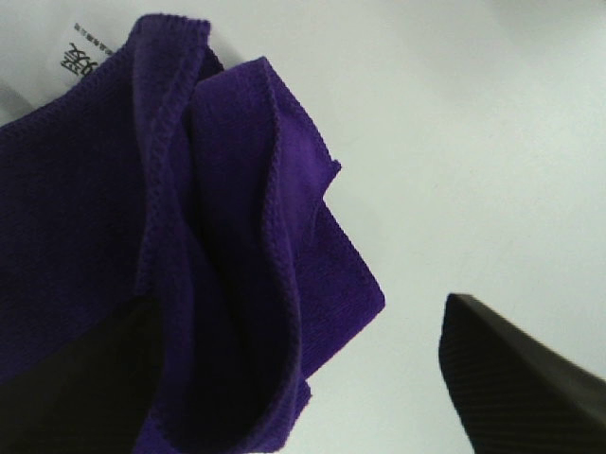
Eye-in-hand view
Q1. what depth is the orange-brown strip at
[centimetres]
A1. Orange-brown strip not found.

Q2. From this vantage point, how far off is point (49, 392) in centimetres?
A2. 7

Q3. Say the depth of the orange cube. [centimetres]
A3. Orange cube not found.

Q4. Need to know the nearer one: point (527, 406) or the white tag.
A4. point (527, 406)

